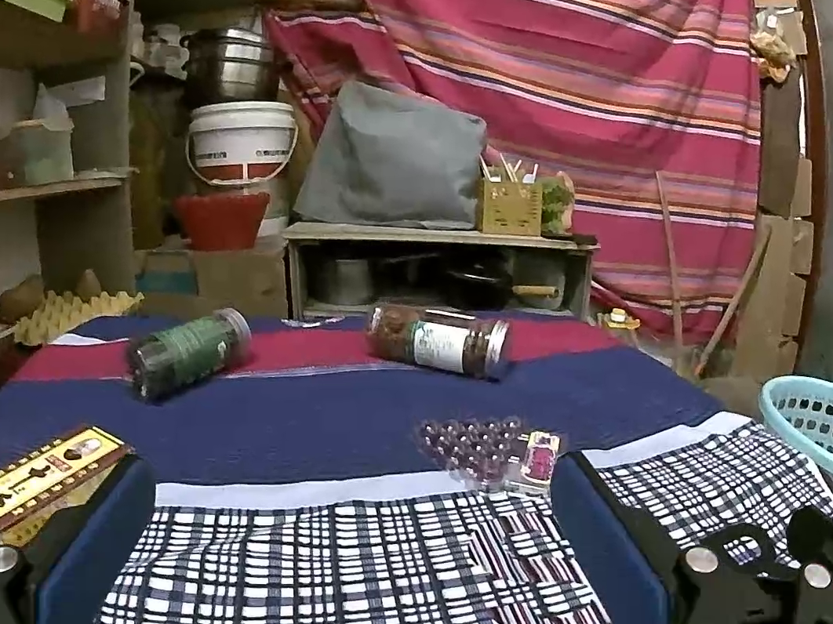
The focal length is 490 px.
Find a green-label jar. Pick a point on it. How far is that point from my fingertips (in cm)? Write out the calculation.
Where the fingertips would meet: pixel (348, 450), depth ≈ 13.1 cm
Green-label jar: pixel (187, 354), depth ≈ 43.4 cm
Forward = object depth − fingertip depth = 43.4 − 13.1 = 30.3 cm
Right of the fingertips ≈ -15.0 cm
Down from the fingertips ≈ -0.6 cm
Straight-line distance = √(forward² + right² + down²) = √(30.3² + (-15.0)² + (-0.6)²) = 33.8 cm
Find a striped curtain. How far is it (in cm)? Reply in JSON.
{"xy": [507, 21], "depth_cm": 123.6}
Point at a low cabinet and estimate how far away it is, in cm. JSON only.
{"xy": [441, 272], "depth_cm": 123.6}
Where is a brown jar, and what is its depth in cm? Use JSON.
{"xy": [441, 341], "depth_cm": 46.8}
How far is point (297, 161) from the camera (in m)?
1.337
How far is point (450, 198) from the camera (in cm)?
114.2
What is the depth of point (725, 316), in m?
1.474
